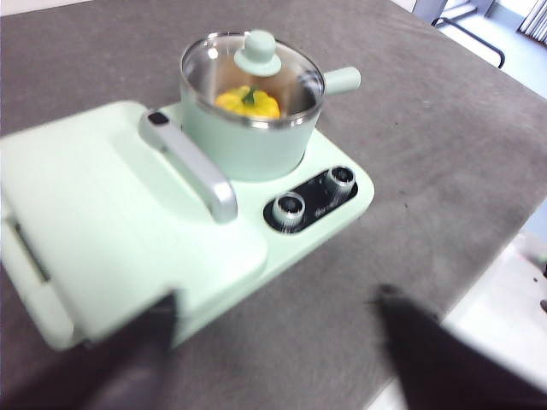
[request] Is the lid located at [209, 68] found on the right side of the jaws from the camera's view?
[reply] No
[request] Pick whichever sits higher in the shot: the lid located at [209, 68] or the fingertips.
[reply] The lid located at [209, 68]
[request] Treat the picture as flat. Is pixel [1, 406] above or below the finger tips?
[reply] Below
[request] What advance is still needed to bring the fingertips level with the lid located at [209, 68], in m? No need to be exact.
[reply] 0.35 m
